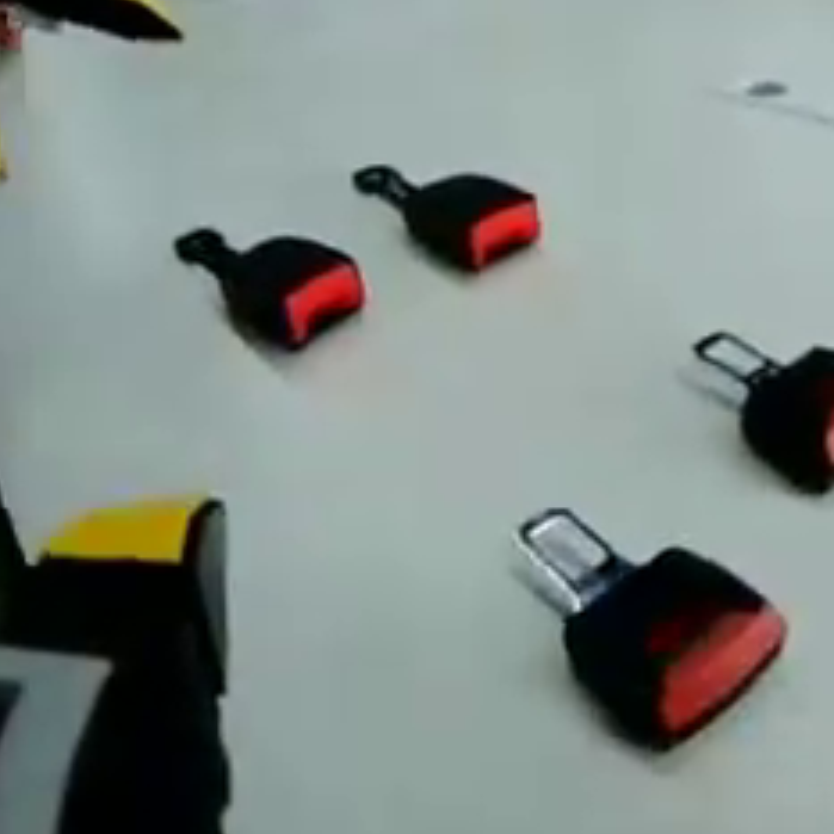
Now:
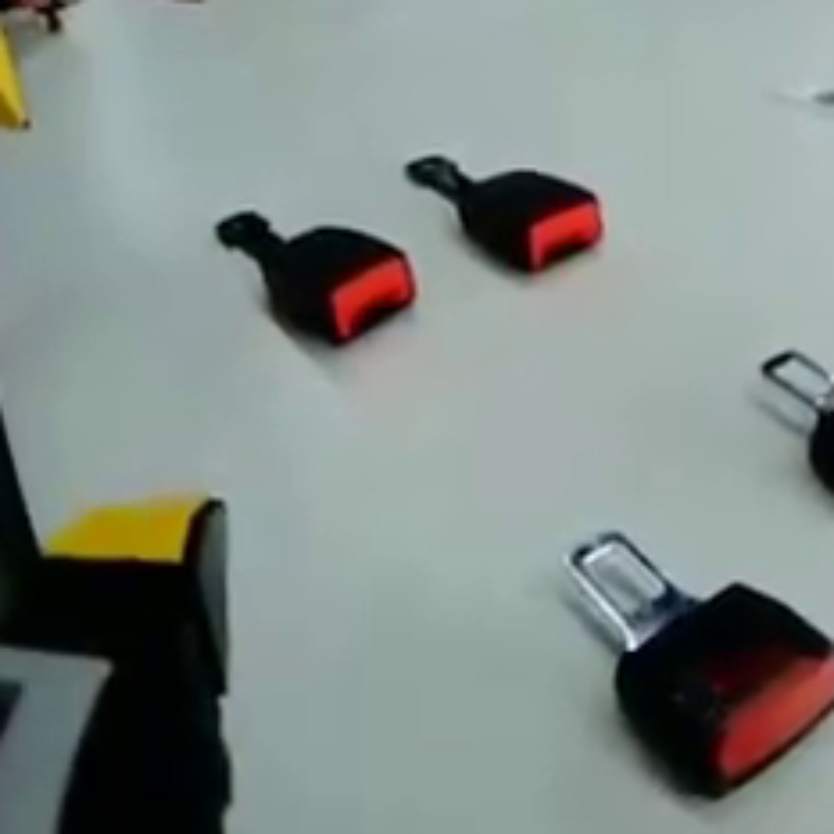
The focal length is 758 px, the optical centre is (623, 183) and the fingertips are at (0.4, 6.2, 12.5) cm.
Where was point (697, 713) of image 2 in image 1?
[635, 671]
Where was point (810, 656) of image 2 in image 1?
[745, 612]
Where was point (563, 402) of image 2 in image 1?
[507, 391]
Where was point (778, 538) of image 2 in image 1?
[712, 505]
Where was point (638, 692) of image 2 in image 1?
[586, 654]
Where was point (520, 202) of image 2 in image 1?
[462, 204]
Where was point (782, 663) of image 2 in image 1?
[719, 620]
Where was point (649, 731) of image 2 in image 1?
[597, 690]
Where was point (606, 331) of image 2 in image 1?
[548, 323]
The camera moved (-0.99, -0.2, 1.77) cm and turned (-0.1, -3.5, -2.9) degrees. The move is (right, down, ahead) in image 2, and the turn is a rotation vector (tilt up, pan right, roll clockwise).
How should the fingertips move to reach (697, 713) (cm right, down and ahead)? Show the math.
In image 1: (635, 671)
Lens distortion: too large to triangulate
Estimated depth ≈ 14.7 cm
Right of the camera ≈ 1.8 cm
Down from the camera ≈ 12.6 cm
From the fingertips = (right, down, depth) - fingertips = (1.8, 12.6, 14.7) - (0.4, 6.2, 12.5) = (1.4, 6.4, 2.2) cm
Between the fingers? no
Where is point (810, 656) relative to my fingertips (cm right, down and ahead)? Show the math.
In image 1: (745, 612)
Lens distortion: too large to triangulate
Estimated depth ≈ 15.9 cm
Right of the camera ≈ 4.7 cm
Down from the camera ≈ 11.9 cm
From the fingertips = (right, down, depth) - fingertips = (4.7, 11.9, 15.9) - (0.4, 6.2, 12.5) = (4.3, 5.7, 3.4) cm
Between the fingers? no
